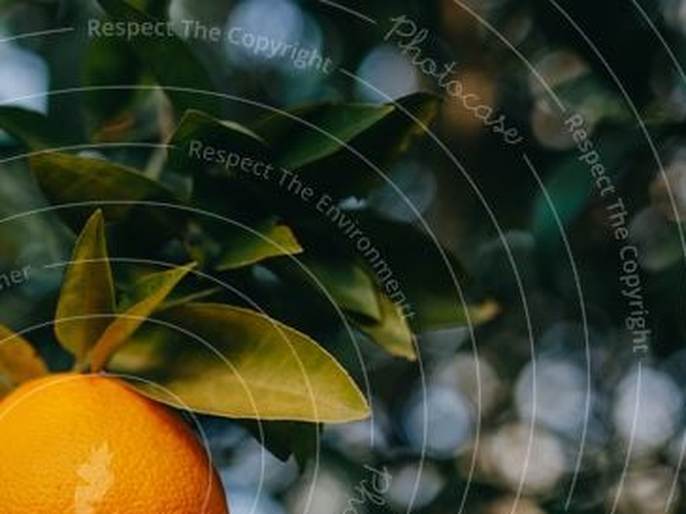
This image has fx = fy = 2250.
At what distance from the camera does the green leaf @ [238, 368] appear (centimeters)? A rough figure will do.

55 centimeters, roughly.

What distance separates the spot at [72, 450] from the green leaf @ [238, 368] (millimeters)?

Close to 46 millimeters.

